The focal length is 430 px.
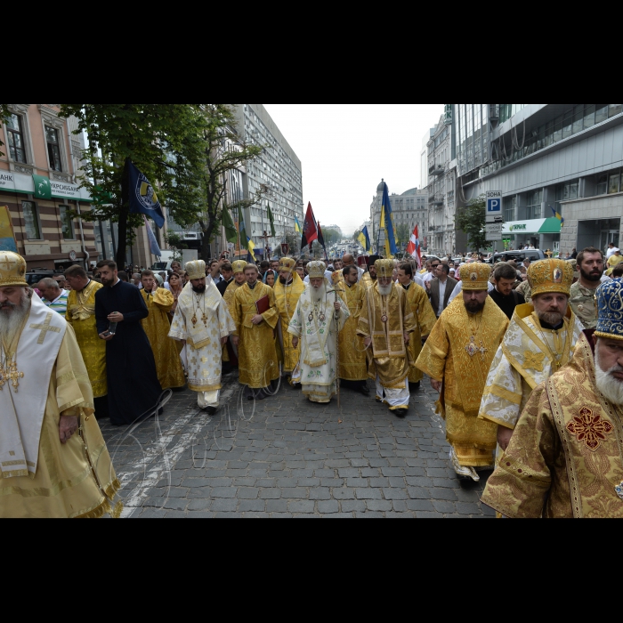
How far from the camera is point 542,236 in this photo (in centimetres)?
3353

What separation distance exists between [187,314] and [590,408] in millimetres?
5533

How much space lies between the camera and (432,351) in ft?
13.9

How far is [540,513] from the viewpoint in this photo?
2045 mm

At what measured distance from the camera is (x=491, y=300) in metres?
4.16

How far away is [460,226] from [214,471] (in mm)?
33903

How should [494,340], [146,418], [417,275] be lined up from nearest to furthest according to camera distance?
[494,340], [146,418], [417,275]

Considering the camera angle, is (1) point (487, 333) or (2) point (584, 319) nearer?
(1) point (487, 333)

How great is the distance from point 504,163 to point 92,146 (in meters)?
40.7

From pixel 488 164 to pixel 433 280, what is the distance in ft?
142

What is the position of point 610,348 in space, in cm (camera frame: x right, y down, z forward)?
(124, 15, 179)

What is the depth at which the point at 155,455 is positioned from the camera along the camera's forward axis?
4.79m

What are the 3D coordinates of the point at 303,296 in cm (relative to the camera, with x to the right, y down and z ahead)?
(-12, -23, 679)

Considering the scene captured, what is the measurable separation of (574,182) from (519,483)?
34622 mm

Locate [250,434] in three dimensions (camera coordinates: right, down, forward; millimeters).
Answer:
(-751, 1518, 5301)

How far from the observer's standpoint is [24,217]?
19812mm

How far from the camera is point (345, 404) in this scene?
6.50 meters

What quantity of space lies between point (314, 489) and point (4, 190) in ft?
66.8

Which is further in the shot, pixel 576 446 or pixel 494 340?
pixel 494 340

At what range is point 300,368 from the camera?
7051mm

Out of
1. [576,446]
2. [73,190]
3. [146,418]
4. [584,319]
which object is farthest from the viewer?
[73,190]

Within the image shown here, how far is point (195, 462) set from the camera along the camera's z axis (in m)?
4.55

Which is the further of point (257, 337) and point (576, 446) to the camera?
point (257, 337)
